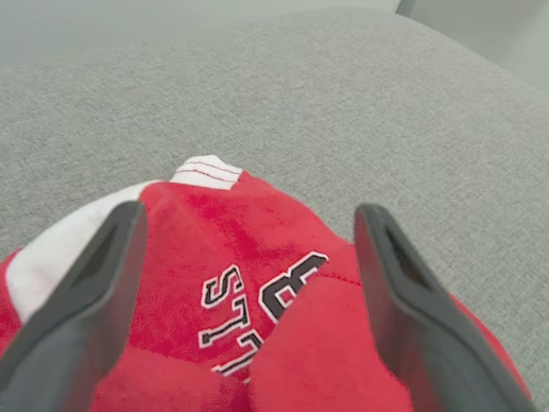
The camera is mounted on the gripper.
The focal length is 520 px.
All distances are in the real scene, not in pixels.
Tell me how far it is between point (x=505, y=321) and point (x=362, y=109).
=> Roughly 15.7cm in a straight line.
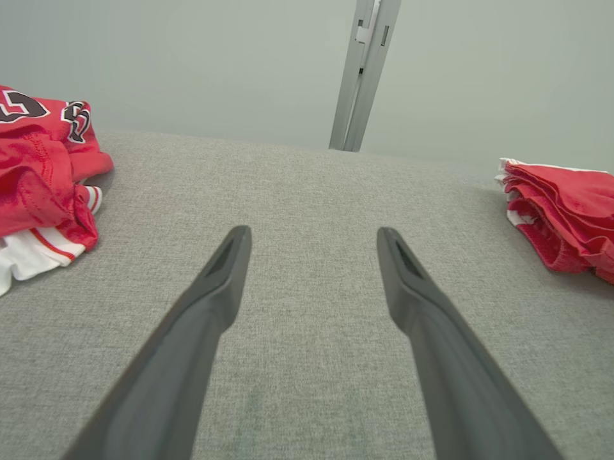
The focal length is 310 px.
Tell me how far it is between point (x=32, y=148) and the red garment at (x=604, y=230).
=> Roughly 42.5cm in a straight line.
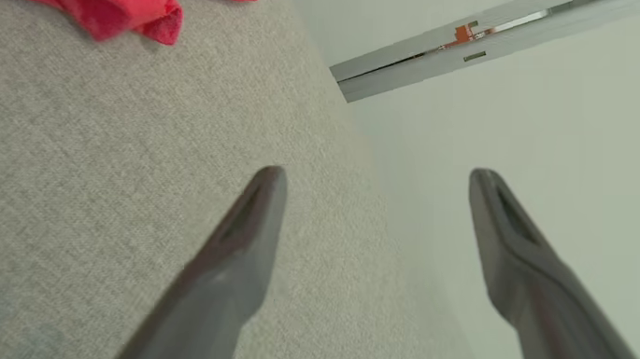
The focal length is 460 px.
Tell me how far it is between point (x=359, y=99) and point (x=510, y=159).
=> Roughly 29.4cm in a straight line.
